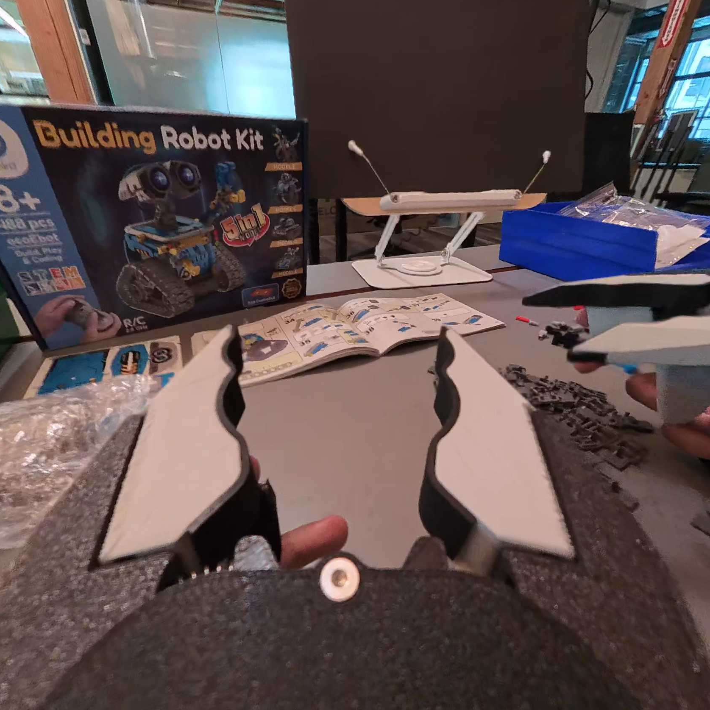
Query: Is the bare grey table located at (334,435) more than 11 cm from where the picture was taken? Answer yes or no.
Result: yes
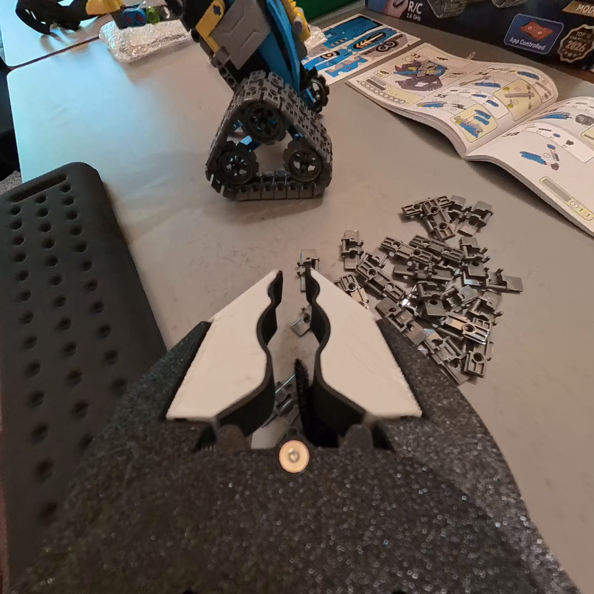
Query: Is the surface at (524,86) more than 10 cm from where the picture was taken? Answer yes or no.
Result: yes
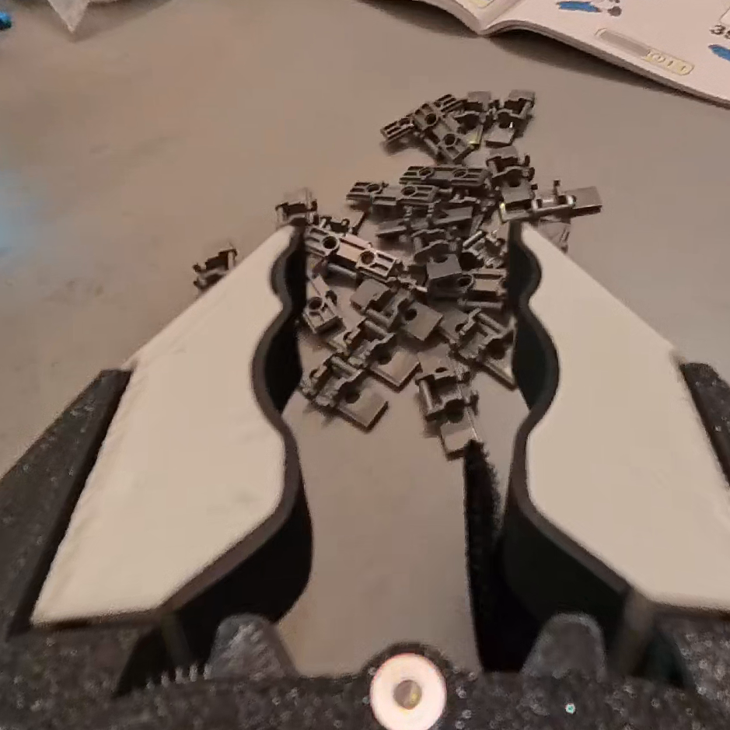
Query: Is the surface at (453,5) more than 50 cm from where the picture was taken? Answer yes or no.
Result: no
